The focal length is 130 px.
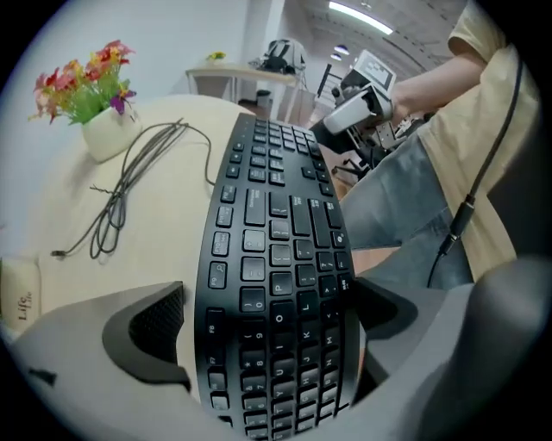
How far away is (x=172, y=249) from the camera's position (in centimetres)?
10.1

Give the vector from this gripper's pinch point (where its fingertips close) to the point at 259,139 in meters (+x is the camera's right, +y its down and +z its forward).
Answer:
(-0.025, -0.142, 0.025)

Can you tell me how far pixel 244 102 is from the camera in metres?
1.761

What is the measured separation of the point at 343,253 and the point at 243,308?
91 mm

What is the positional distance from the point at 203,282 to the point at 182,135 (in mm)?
226

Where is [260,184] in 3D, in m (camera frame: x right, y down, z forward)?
(-0.012, -0.030, 0.113)

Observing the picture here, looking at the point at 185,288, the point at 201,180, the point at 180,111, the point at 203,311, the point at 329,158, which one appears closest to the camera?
the point at 203,311

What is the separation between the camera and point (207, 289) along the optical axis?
2.95 inches

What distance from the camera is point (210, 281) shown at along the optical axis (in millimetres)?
77

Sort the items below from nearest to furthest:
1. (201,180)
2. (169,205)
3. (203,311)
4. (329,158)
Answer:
(203,311), (169,205), (201,180), (329,158)

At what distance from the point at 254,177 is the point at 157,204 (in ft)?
0.366

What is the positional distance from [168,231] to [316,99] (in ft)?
16.017

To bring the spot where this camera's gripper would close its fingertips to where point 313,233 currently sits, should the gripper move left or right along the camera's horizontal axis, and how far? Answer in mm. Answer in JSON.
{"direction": "right", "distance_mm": 25}

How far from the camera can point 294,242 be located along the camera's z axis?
101 millimetres

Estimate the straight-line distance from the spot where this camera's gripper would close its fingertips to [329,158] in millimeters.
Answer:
1892

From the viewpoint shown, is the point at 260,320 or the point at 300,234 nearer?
the point at 260,320

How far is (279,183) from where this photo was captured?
117 millimetres

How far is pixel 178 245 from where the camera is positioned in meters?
0.105

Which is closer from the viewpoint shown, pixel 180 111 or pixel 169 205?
pixel 169 205

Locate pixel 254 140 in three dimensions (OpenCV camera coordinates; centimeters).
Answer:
(-2.3, -8.8, 13.5)

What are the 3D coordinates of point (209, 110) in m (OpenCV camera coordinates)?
(-0.139, -0.231, 0.216)

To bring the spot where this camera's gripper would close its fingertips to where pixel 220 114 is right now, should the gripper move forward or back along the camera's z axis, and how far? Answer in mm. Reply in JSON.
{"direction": "forward", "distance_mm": 106}

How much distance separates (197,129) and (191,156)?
0.242ft

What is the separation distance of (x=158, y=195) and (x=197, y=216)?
0.058m

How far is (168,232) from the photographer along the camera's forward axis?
106mm

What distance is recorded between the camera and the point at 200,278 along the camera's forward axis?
0.077 m
